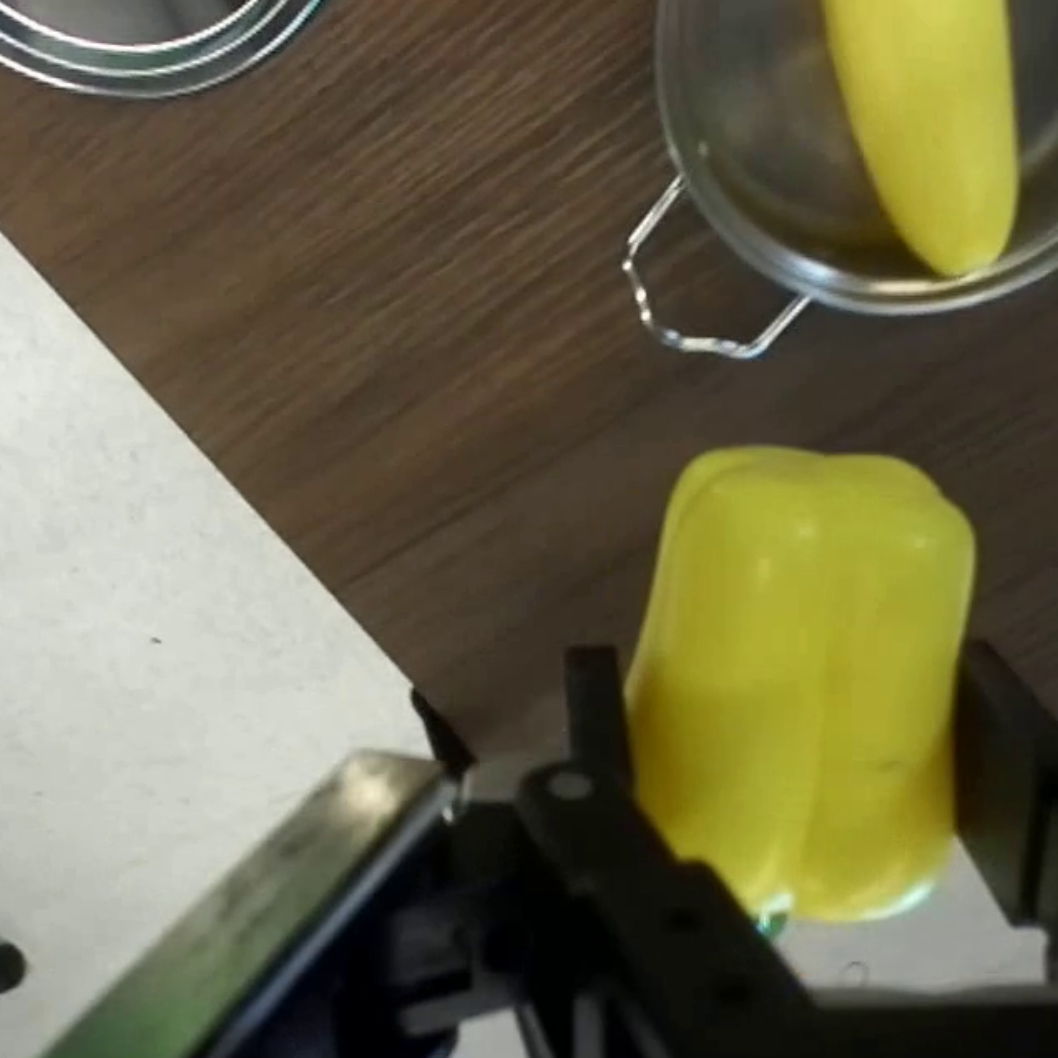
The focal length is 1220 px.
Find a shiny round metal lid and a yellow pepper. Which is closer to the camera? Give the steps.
Shiny round metal lid: pixel (110, 42), depth ≈ 24.4 cm
Yellow pepper: pixel (789, 690), depth ≈ 15.7 cm
Compare the depths: 15.7 < 24.4
Closer to the camera: yellow pepper
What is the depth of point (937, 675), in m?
0.159
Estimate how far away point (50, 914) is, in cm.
132.2
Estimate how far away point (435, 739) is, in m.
0.339
